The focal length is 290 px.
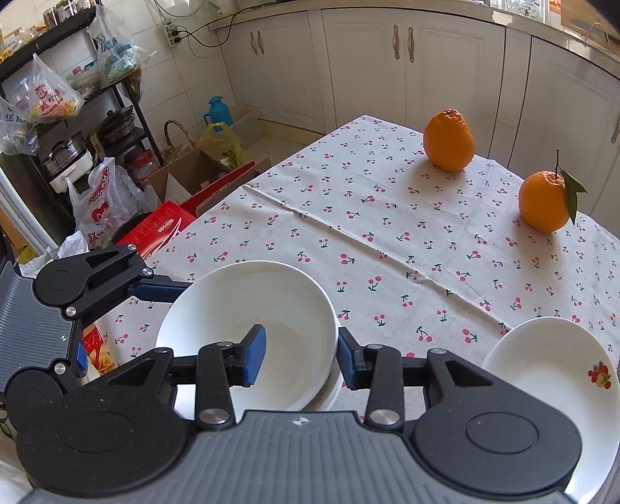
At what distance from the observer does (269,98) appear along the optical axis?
1.497 metres

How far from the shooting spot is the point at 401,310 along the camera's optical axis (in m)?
0.260

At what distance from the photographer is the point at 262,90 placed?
1.482 m

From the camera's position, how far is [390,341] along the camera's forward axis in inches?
9.57

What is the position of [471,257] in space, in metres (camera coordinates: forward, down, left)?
(0.284, -0.010, -0.192)

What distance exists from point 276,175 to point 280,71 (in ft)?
4.044

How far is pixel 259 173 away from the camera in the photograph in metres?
0.845

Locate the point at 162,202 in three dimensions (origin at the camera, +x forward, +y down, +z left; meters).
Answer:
(1.037, -0.254, 0.545)

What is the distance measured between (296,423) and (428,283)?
25.5 centimetres

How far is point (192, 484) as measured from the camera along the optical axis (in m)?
0.035

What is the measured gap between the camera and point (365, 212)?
0.350m

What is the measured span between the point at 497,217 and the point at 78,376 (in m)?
0.452

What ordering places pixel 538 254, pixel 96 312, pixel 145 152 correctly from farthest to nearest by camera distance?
1. pixel 145 152
2. pixel 538 254
3. pixel 96 312

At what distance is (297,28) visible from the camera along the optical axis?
99.0 centimetres

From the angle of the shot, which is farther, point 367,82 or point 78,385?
point 367,82

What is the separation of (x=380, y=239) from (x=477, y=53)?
861mm

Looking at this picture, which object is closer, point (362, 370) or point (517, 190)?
point (362, 370)
